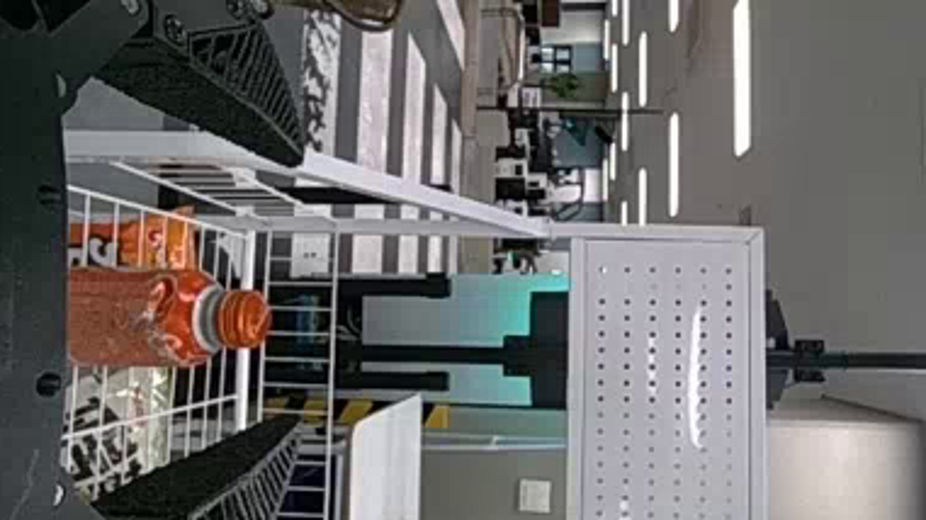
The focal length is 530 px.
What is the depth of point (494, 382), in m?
2.220
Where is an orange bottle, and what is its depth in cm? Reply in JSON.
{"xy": [151, 319], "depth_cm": 31.3}
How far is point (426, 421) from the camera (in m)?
2.144
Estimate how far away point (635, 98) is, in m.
6.737
